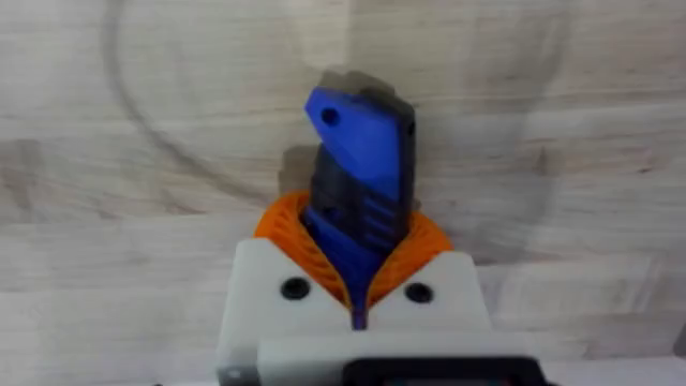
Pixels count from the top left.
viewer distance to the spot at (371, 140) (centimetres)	15.4
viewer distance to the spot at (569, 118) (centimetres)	18.8
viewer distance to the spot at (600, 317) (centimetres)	25.3
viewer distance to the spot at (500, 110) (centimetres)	18.5
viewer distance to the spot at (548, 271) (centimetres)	23.3
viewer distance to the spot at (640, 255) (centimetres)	23.0
